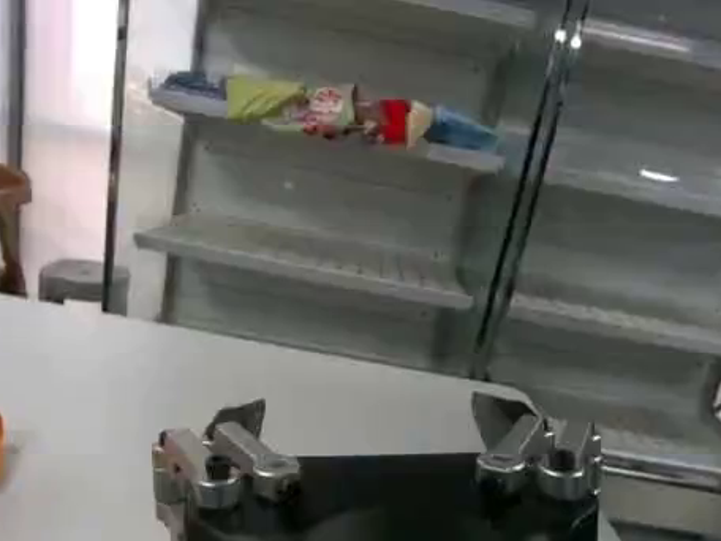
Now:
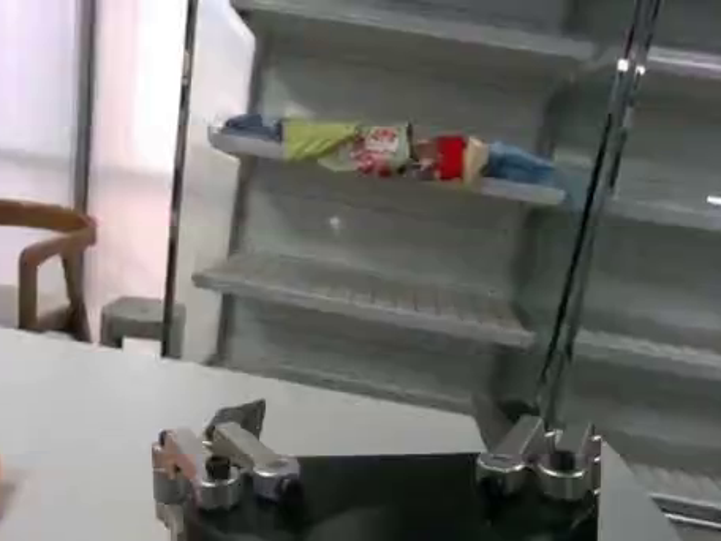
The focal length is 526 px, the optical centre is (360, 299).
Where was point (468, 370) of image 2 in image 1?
[413, 333]
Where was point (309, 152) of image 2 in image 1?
[252, 112]
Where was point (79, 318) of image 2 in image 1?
[15, 279]
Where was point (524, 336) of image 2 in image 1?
[464, 299]
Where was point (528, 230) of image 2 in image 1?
[472, 195]
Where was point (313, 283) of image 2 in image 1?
[259, 246]
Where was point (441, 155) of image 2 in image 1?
[385, 119]
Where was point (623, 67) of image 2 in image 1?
[561, 37]
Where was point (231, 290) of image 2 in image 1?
[176, 251]
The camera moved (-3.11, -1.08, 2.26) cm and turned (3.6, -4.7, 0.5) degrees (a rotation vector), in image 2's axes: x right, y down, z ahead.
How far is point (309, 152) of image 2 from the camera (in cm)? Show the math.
Same point in image 1: (252, 112)
Lens distortion: small
With the camera's turn undone = (252, 112) rotated by (-3.6, 4.7, -0.5) degrees = (297, 151)
Parallax in x = 297 - 309 = -12 px
Pixels from centre = 297 - 360 = -63 px
Depth = (focal length * move right - pixels from centre * move ahead) / parallax = (526 * (-3.11) - (-63) * 2.26) / (-12) = (-1635.86 - (-142.38)) / (-12) = -1493.48 / (-12) = 124.5 cm
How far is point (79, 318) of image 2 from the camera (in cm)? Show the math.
Same point in image 1: (15, 279)
Lens distortion: small
With the camera's turn undone = (15, 279) rotated by (-3.6, 4.7, -0.5) degrees = (74, 315)
Parallax in x = 74 - 79 = -5 px, too small to triangulate
Estimated depth ≈ 171.6 cm
